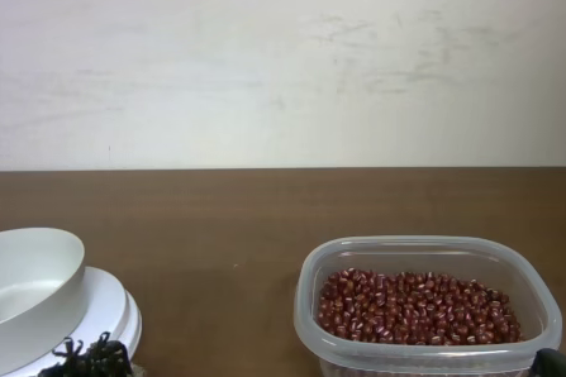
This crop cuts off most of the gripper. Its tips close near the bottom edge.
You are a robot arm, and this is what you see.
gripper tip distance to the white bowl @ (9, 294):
337 mm
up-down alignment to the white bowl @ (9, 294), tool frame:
down: 116 mm
